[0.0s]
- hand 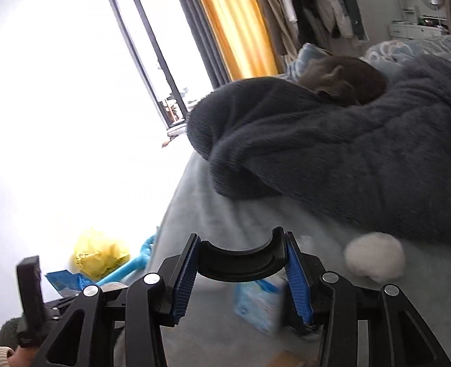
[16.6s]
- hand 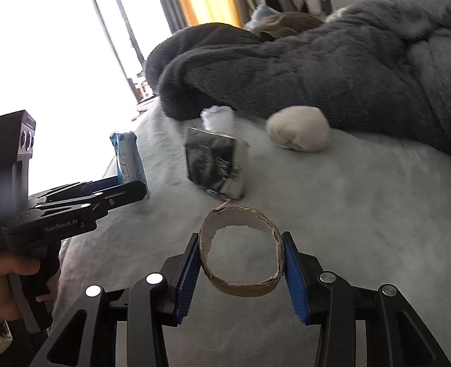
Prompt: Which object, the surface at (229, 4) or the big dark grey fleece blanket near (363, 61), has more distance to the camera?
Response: The surface at (229, 4)

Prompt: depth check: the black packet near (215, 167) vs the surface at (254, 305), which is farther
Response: The black packet near (215, 167)

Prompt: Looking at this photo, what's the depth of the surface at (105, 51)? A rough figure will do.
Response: Approx. 1682 millimeters

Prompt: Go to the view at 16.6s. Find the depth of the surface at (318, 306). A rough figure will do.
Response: Approx. 61 millimeters

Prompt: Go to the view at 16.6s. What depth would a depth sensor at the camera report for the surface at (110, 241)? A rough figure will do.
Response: Approx. 188 millimeters

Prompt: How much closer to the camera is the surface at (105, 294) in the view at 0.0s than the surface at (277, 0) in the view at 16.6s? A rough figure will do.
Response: 1141 millimeters

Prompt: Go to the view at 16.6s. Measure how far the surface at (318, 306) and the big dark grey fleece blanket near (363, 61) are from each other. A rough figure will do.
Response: Approx. 276 millimeters

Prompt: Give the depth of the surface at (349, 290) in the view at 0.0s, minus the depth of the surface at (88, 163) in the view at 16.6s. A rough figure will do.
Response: -1295 millimeters

